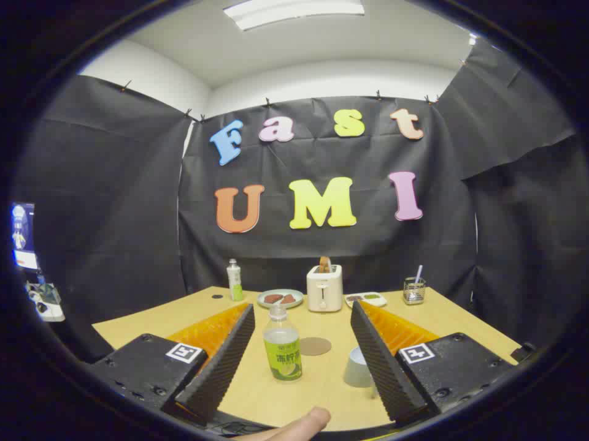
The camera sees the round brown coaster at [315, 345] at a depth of 40.2 cm.
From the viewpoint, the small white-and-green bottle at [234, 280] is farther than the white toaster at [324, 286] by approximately 12.9 cm.
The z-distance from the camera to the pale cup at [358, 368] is 21.8 cm.
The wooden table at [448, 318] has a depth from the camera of 39.7 cm.
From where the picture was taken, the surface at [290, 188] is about 103.8 cm away.
